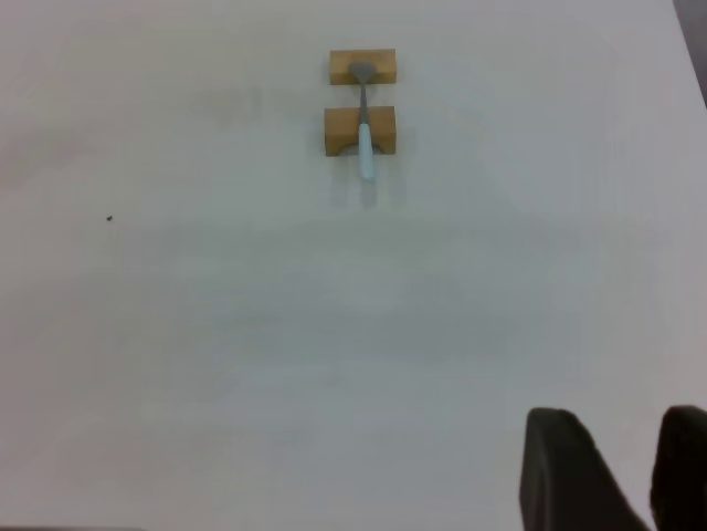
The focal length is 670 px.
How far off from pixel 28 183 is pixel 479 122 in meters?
0.397

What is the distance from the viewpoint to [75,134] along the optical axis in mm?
604

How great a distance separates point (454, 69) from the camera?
638mm

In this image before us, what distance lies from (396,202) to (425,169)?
4.4cm

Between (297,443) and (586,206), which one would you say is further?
(586,206)

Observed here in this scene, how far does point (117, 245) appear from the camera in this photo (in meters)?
0.547

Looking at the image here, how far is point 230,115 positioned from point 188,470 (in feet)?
1.041

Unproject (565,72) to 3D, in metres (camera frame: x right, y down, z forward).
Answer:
(0.203, -0.187, 0.635)

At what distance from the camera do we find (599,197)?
0.565 meters

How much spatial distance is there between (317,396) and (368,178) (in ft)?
0.571

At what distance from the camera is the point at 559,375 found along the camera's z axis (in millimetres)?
488

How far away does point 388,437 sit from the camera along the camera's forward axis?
1.534ft

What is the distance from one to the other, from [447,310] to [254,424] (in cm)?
16.7

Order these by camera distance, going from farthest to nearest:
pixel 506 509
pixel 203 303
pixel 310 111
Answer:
pixel 310 111, pixel 203 303, pixel 506 509

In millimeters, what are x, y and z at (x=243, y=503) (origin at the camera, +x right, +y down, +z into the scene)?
(-69, 154, 448)

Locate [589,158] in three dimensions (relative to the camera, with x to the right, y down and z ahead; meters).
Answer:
(0.208, -0.098, 0.585)

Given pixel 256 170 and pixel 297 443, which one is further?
pixel 256 170

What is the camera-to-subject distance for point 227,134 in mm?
602

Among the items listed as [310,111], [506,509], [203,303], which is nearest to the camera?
[506,509]

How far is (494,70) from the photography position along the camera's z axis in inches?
25.08

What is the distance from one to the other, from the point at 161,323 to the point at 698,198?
0.447m

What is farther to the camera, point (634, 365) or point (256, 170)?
point (256, 170)

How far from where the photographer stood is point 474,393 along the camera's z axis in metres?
0.483
